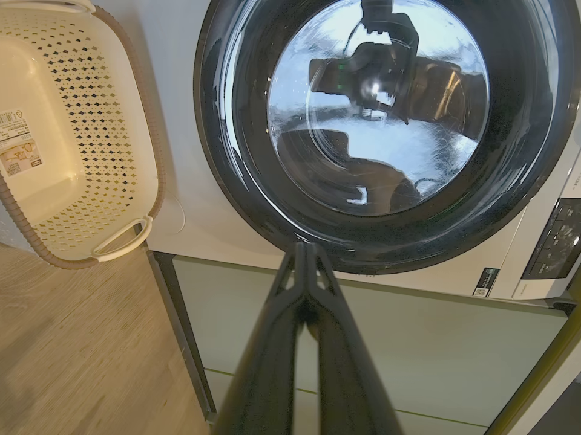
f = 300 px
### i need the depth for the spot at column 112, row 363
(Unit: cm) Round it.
Maybe 63 cm.

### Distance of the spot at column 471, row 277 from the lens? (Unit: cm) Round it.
Estimated at 47 cm.

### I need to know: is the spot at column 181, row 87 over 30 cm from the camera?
Yes

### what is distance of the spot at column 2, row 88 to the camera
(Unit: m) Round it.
That's 0.38 m.

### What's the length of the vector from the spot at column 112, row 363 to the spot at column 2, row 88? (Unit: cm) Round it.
The distance is about 54 cm.

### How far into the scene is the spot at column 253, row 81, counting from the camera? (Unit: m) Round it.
Estimated at 0.41 m.

